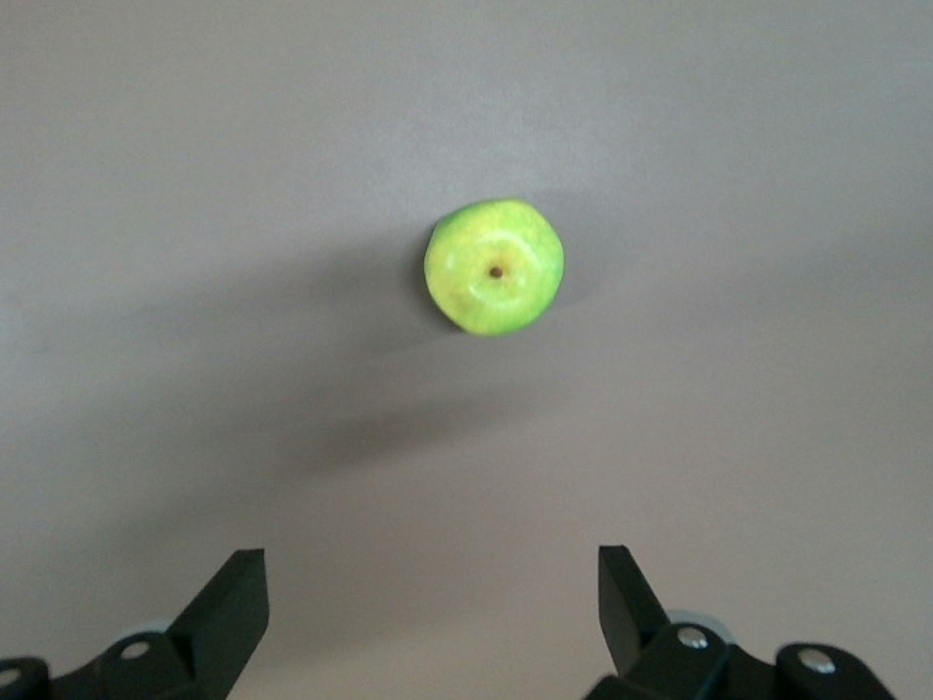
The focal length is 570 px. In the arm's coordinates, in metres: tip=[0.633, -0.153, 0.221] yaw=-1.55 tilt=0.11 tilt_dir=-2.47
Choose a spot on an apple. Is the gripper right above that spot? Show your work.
Apple: pixel (494, 266)
Spot straight below the gripper: (428, 373)
Error right in the picture ≈ 0.039 m
Error up in the picture ≈ 0.074 m
Picture right, in the arm's axes = (cos(yaw), sin(yaw)) = (cos(-1.55), sin(-1.55)) = (0.021, -1.000)
Picture up, in the arm's axes = (-sin(yaw), cos(yaw)) = (1.000, 0.021)
Move = error right × picture right + error up × picture up = 0.039 × (0.021, -1.000) + 0.074 × (1.000, 0.021) = (0.075, -0.037) m
New position = tip + move = (0.633, -0.153) + (0.075, -0.037) = (0.708, -0.190) m
Distance to move = √(0.075² + (-0.037)²) = 0.084 m
Lined up (within 0.02 m)? 0.084 ≥ 0.02, so no
